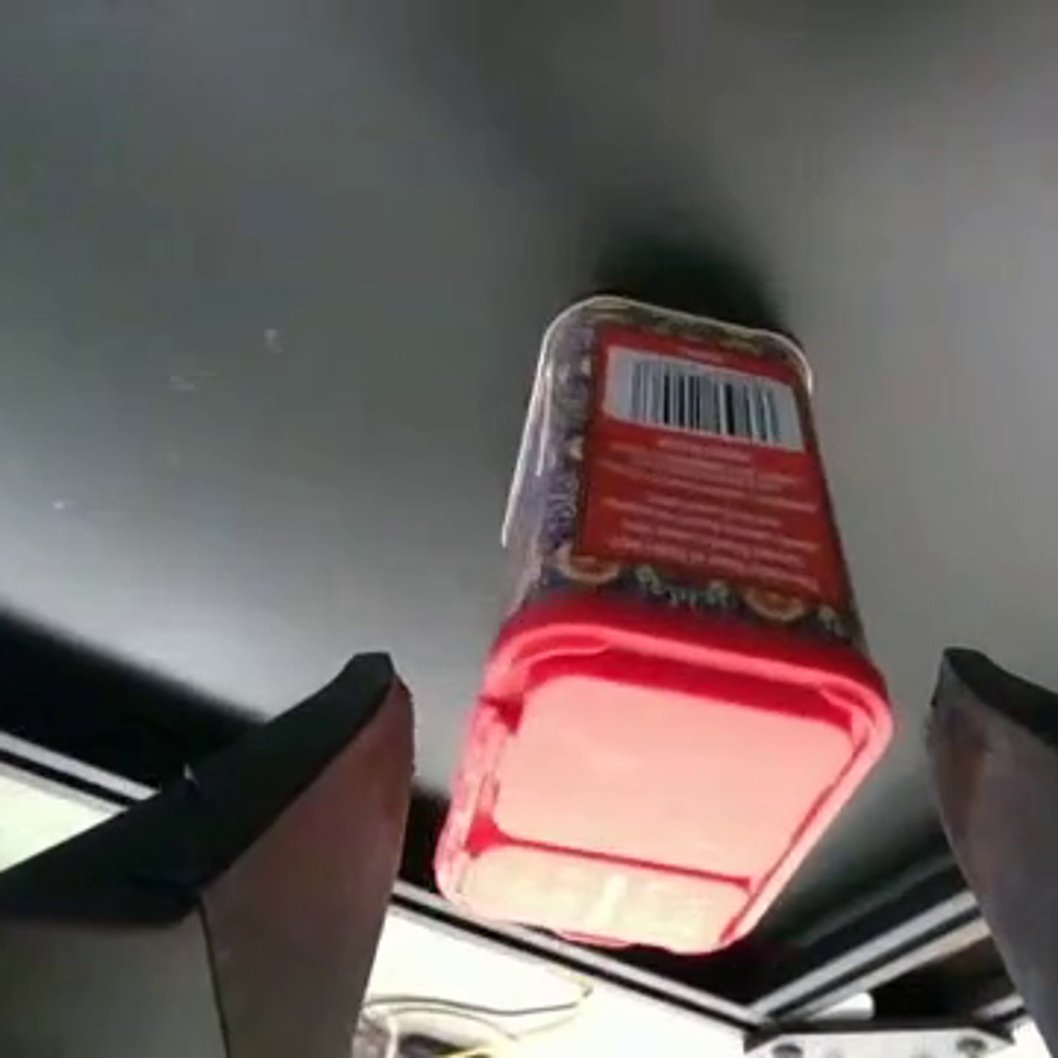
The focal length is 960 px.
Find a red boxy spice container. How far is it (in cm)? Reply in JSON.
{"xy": [665, 636], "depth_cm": 10.9}
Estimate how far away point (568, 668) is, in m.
0.109
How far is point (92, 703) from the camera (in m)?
0.253
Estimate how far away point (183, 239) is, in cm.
16.9
